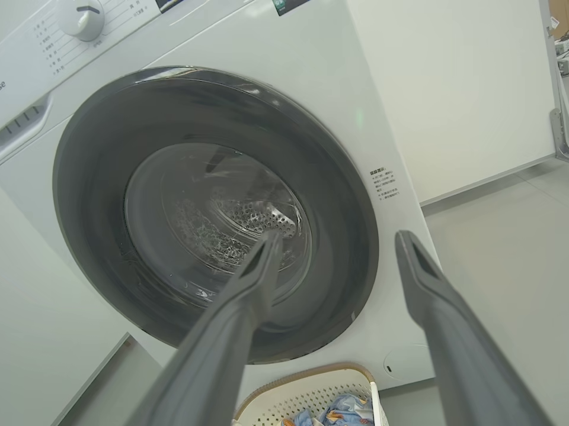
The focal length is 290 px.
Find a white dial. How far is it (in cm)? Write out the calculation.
Location: (82, 18)
Edges: (58, 21), (104, 21)
Apparent span = 104 - 58 = 46 px
Actual span ≈ 5.2 cm
Distance = focal length × actual span / apparent span = 290 × 5.2 / 46 = 32.8 cm
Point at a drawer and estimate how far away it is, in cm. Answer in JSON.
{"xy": [13, 127], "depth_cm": 41.2}
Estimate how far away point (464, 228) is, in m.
0.964
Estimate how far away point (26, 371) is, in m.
0.841
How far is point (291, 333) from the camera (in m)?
0.461
